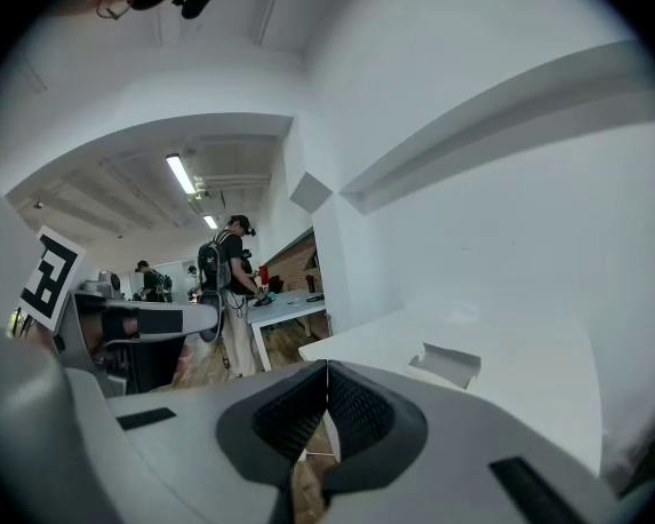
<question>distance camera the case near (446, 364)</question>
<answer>32 cm</answer>
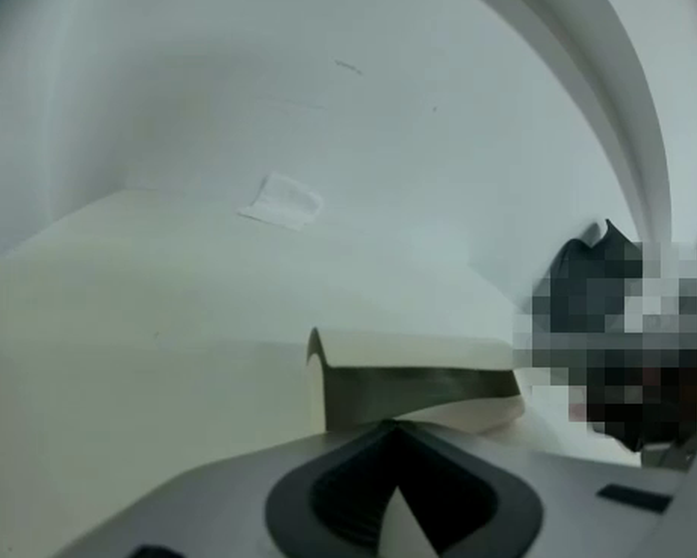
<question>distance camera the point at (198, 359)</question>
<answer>14 cm</answer>
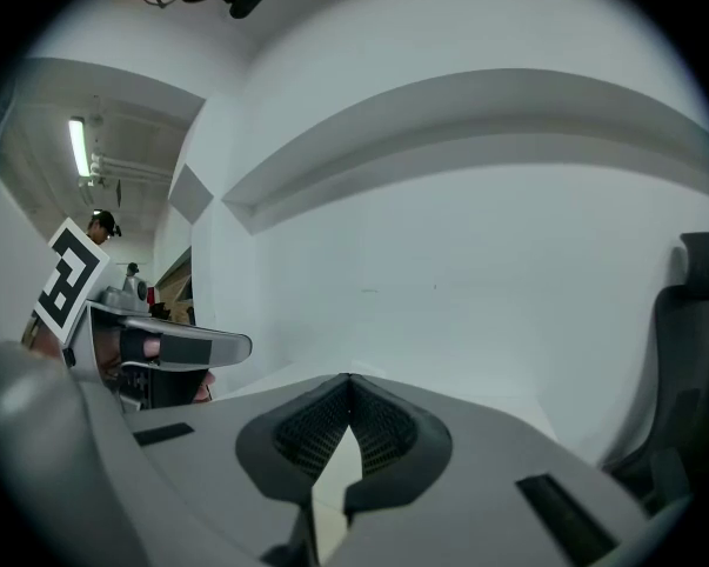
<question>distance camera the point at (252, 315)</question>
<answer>75 cm</answer>
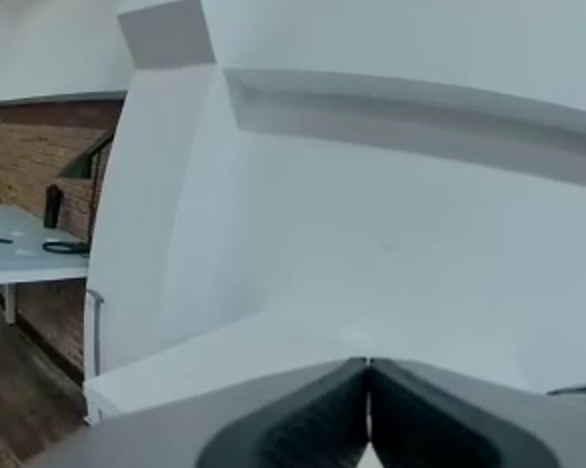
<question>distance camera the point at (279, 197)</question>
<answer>98 cm</answer>
